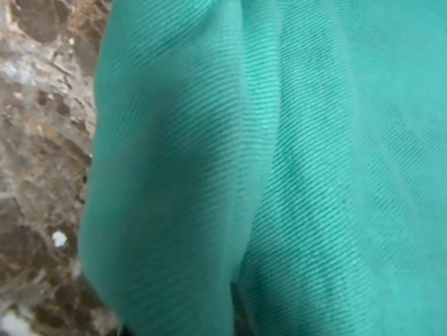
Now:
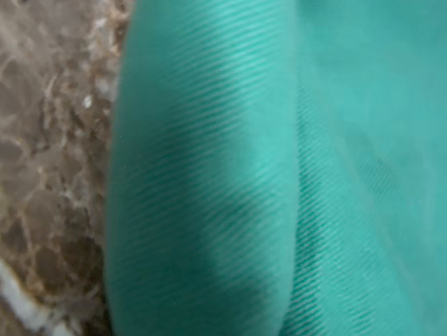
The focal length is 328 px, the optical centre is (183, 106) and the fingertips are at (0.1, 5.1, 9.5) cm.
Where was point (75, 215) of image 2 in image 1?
[3, 206]
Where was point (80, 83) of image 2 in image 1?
out of view
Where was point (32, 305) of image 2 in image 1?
out of view
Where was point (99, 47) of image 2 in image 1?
out of view
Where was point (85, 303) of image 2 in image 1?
[32, 289]
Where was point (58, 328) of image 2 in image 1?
[7, 318]
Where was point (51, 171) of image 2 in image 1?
out of view
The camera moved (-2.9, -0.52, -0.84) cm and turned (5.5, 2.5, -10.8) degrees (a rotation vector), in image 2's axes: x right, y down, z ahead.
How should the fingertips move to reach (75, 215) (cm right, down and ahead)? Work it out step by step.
In image 1: (3, 206)
Lens distortion: small
Corrected for the turn = (3, 206) rotated by (-5.5, -2.5, 10.8) degrees = (-42, 205)
Disparity in x = -42 - 75 = -117 px
Pixels from centre = -42 - 183 = -225 px
Depth = (focal length × move right - pixels from centre × move ahead) / disparity = (328 × (-2.9) - (-225) × (-0.84)) / (-117) = (-951.2 - 189) / (-117) = -1140.2 / (-117) = 9.7 cm
Right of the camera ≈ -3.2 cm
Down from the camera ≈ 3.0 cm
Offset = (right, down, depth) - fingertips = (-3.2, 3.0, 9.7) - (0.1, 5.1, 9.5) = (-3.3, -2.1, 0.2) cm
Between the fingers? maybe
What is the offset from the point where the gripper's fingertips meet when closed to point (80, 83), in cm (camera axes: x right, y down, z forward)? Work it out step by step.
In image 1: out of view, so can't triangulate
Depth by eye ≈ 10.3 cm
Right of the camera = (x - centre x) × depth / focal length = (80 - 183) × 10.3 / 328 = -3.2 cm
Down from the camera = (y - centre y) × depth / focal length = (83 - 106) × 10.3 / 328 = -0.7 cm
Offset = (right, down, depth) - fingertips = (-3.2, -0.7, 10.3) - (0.1, 5.1, 9.5) = (-3.3, -5.8, 0.8) cm
Between the fingers? no
